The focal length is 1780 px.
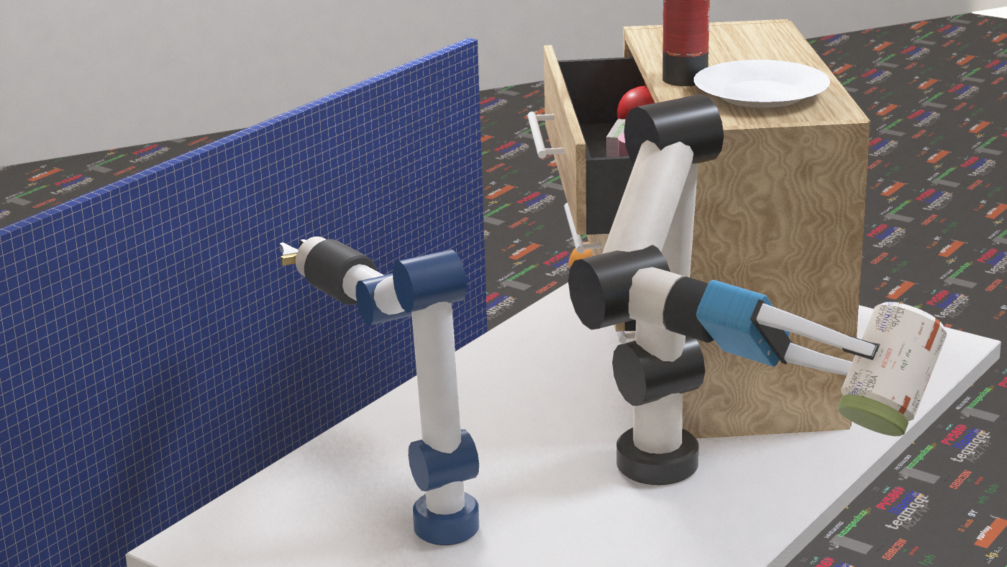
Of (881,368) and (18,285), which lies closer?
(881,368)

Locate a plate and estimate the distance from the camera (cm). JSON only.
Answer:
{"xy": [762, 83], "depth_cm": 231.4}

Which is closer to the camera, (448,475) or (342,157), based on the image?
(448,475)

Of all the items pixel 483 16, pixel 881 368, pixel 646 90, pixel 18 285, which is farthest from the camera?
pixel 483 16

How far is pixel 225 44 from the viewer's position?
584.1cm

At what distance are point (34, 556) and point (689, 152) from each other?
1.07m

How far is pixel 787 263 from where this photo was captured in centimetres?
224.5

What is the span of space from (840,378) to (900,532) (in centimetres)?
139.7

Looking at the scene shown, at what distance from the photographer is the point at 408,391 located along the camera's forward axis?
248.0 cm

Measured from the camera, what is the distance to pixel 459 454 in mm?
2091

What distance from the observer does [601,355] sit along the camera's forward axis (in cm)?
256.6

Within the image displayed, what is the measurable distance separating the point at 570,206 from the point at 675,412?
296mm

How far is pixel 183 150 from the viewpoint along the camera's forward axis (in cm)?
579.6

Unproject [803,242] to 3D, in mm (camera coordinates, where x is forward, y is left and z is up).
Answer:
(2234, -375, 51)

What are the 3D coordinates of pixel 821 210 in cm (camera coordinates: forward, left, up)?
(221.8, -39.5, 9.1)

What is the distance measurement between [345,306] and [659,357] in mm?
806

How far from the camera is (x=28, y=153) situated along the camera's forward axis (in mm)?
5717

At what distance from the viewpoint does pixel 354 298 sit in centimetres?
235.6
